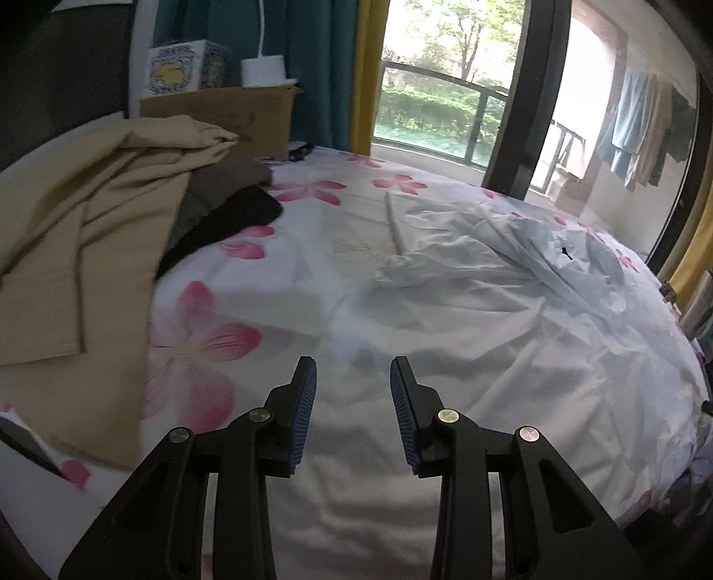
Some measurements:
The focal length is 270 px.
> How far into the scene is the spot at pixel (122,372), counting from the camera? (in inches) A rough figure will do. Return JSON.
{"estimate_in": 4}
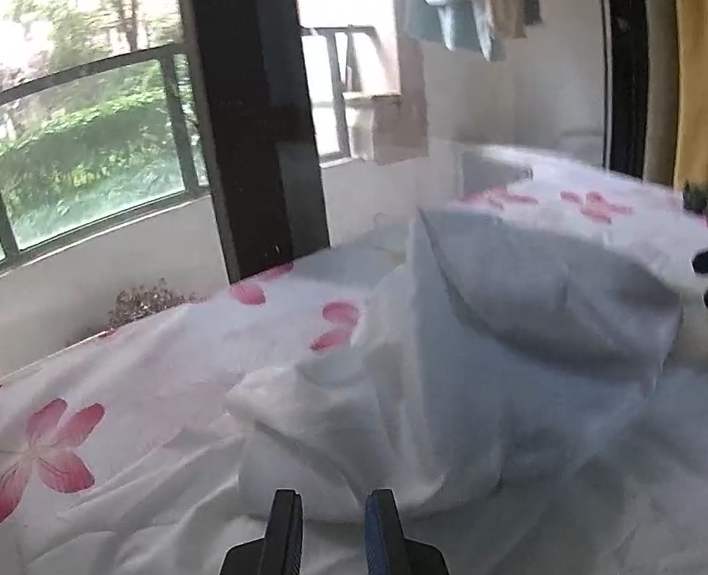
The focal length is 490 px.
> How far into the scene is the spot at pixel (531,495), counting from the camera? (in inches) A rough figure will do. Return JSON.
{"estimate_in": 7}
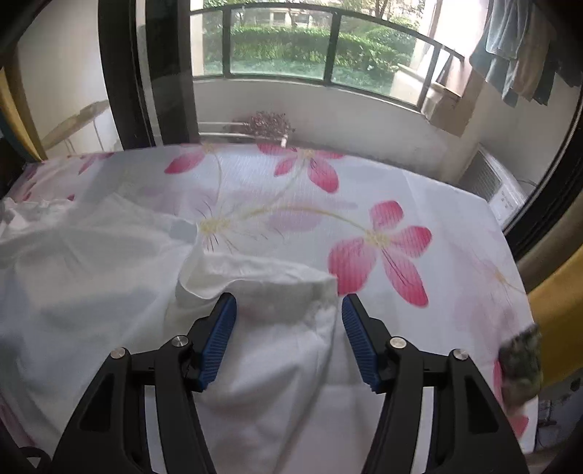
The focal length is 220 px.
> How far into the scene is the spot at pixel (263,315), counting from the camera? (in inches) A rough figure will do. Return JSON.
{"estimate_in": 5}
